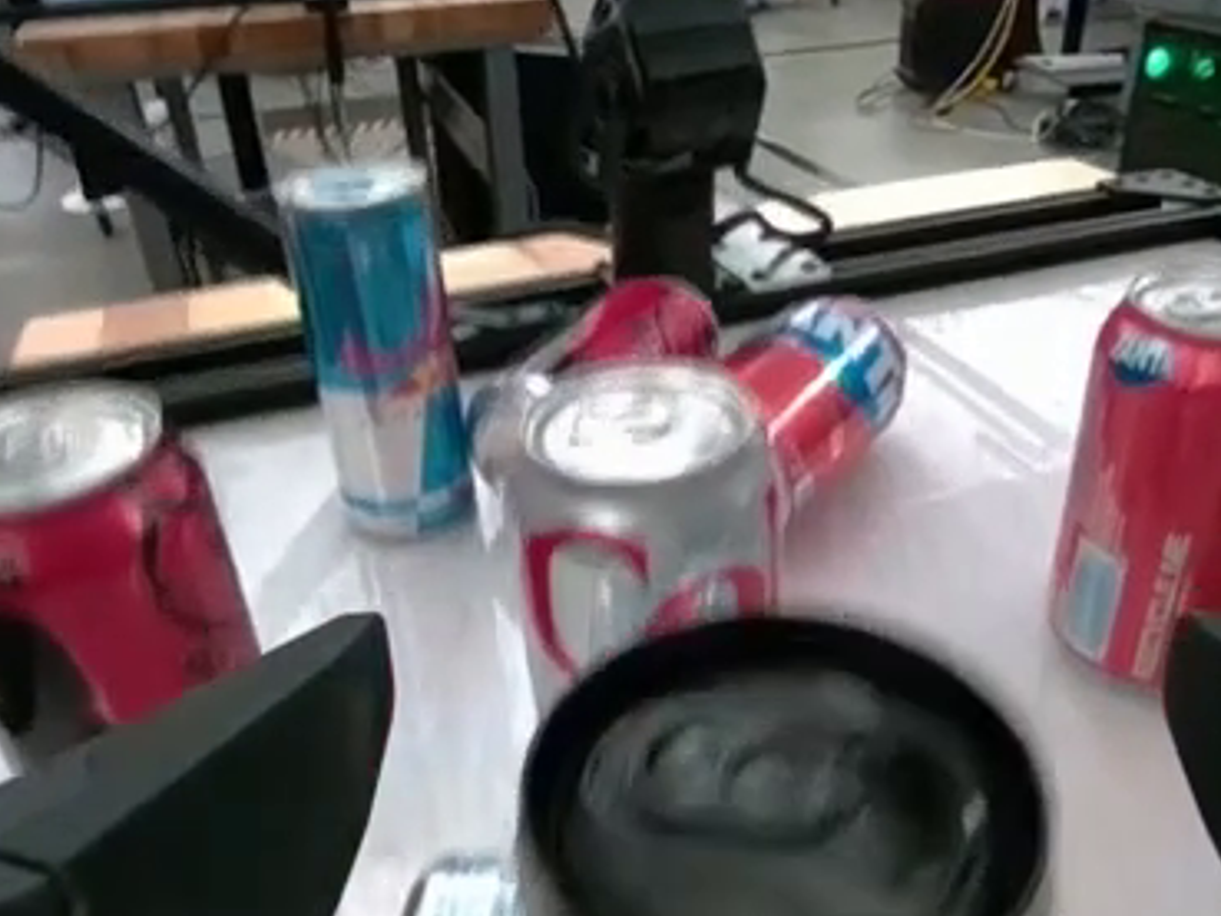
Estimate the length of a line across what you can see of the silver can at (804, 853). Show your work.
Real span: about 5.3 cm
Edge pixels: (517, 853), (1050, 853)
Span in the image = 1050 - 517 = 533 px
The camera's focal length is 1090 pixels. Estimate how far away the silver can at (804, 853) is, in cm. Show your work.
Depth = focal length * real span / span in the image = 1090 * 5.3 / 533 = 10.8 cm
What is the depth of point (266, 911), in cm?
8.0
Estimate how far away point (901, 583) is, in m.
0.399
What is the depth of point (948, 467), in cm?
46.6
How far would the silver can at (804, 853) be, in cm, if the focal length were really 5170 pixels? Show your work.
Depth = focal length * real span / span in the image = 5170 * 5.3 / 533 = 51.4 cm
